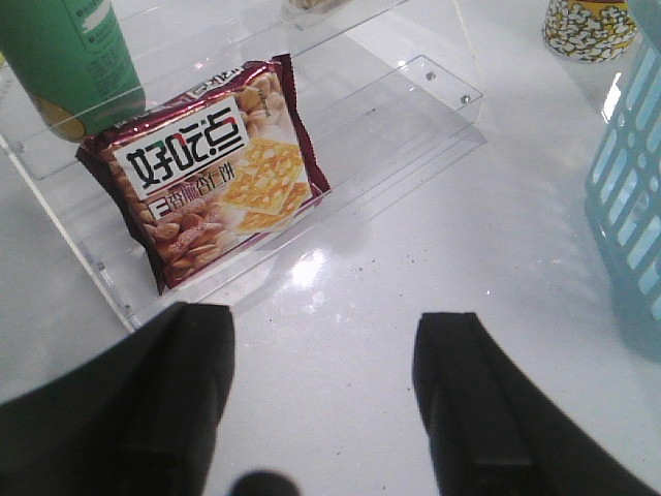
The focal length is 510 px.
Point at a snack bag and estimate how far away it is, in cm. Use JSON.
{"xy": [212, 171], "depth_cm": 32.6}
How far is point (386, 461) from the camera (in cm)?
30.5
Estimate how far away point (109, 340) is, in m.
0.353
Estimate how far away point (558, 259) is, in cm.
38.7
